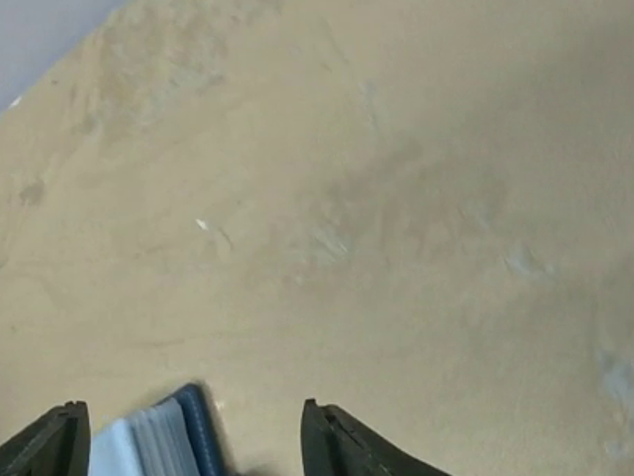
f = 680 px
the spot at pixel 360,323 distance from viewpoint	25 cm
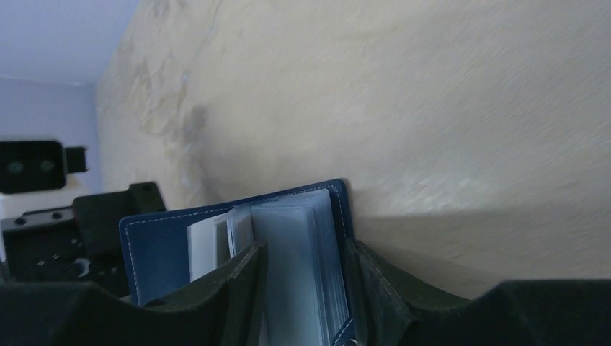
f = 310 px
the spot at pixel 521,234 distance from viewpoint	10 cm
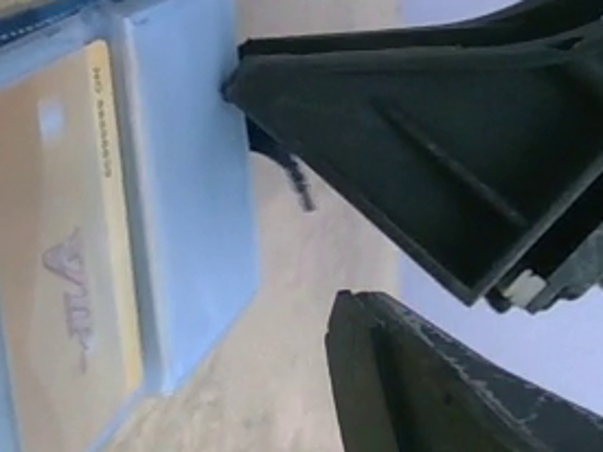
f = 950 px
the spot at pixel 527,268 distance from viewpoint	25 cm
